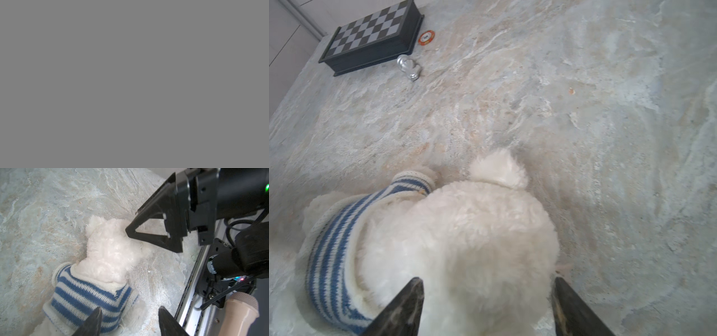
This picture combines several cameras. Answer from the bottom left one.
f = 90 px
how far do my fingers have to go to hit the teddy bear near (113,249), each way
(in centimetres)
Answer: 2.6 left, then 2.7 up, then 8.8 forward
